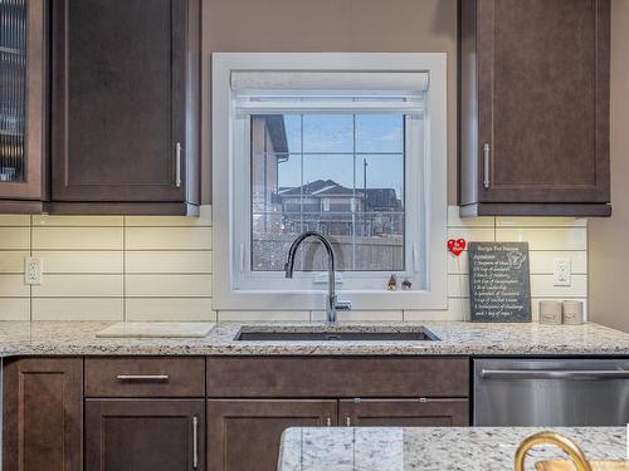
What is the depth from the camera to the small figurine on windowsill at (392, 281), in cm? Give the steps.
Opposite edges: (392, 273), (392, 290)
True size across the view ≈ 7.9 cm
Size in the image = 290 − 273 = 17 px
Focal length ≈ 560 px
Depth = focal length × true size ÷ size in the image = 560 × 7.9 ÷ 17 = 260.2 cm
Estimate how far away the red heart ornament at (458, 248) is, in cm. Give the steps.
Opposite edges: (446, 245), (466, 245)
True size across the view ≈ 8.9 cm
Size in the image = 466 − 446 = 20 px
Depth = focal length × true size ÷ size in the image = 560 × 8.9 ÷ 20 = 249.2 cm
